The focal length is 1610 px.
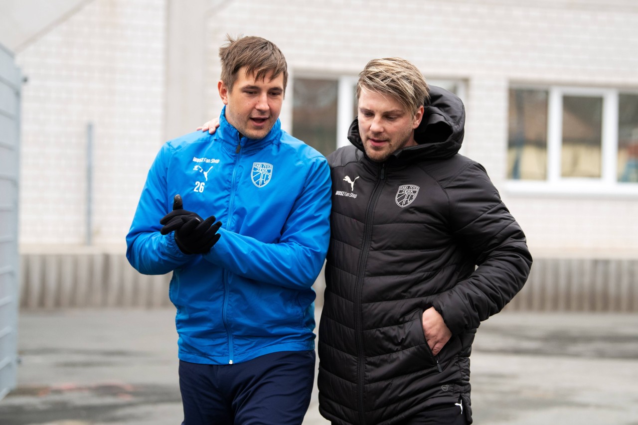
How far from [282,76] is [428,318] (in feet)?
3.57

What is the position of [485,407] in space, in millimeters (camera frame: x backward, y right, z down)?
(-11641, 1207, 1411)

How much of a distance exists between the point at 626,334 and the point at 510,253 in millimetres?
12871

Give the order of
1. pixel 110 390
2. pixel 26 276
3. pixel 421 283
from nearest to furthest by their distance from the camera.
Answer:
pixel 421 283, pixel 110 390, pixel 26 276

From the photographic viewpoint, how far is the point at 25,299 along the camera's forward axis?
18.9m

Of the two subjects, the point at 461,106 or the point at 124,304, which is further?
the point at 124,304

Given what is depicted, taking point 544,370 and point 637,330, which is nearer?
point 544,370

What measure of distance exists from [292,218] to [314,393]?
6.55m

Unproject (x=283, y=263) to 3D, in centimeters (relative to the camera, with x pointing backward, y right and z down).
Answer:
(-581, -13, 18)

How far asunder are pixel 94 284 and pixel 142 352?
4.32 m

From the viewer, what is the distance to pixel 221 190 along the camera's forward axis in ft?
19.9

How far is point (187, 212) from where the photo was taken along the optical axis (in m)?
5.48

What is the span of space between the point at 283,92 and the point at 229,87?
210 millimetres

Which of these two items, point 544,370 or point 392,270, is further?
point 544,370

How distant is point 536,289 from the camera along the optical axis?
2075 cm

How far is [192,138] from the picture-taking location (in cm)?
634

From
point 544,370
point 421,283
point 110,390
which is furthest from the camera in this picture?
point 544,370

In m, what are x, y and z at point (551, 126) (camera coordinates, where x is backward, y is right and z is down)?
(-22.61, 3.27, -1.21)

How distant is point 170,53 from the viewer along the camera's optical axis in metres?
20.0

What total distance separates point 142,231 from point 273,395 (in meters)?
0.83

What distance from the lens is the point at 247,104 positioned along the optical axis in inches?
235

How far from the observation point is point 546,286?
2073 centimetres

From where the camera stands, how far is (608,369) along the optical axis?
14.5 m
